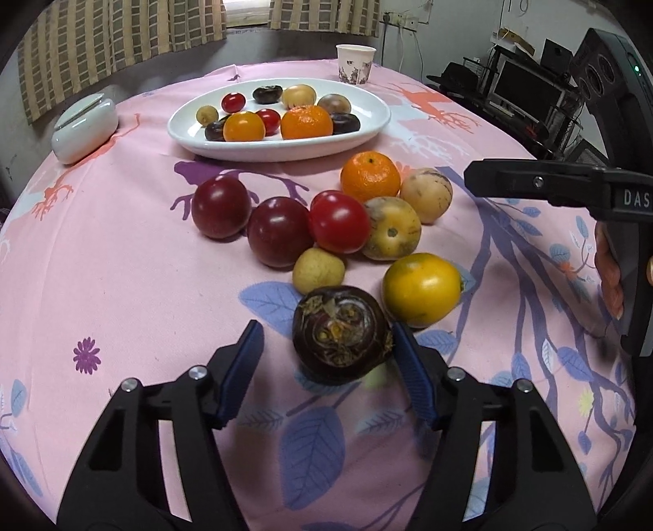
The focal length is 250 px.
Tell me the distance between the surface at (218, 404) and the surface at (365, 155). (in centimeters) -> 17.5
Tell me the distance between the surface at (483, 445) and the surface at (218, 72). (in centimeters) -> 72.9
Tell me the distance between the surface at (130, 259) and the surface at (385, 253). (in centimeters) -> 17.2
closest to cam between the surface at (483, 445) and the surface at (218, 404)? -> surface at (218, 404)
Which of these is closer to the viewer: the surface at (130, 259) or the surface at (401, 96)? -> surface at (130, 259)
